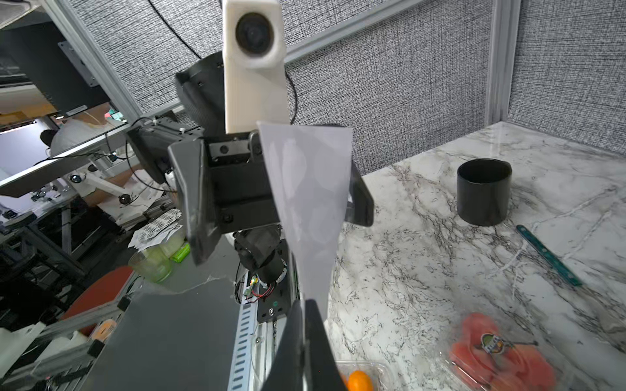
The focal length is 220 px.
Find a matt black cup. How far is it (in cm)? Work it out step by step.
Location: (483, 175)
Edge pixels: (483, 225), (484, 158)
Span in the image = sqrt((484 - 483)^2 + (225 - 158)^2) = 67 px
Actual span ≈ 12.7 cm
Distance from the camera = focal length * actual span / span in the image = 220 * 12.7 / 67 = 41.7 cm
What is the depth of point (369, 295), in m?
0.413
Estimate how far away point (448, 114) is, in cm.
74.6
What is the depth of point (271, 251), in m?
0.457
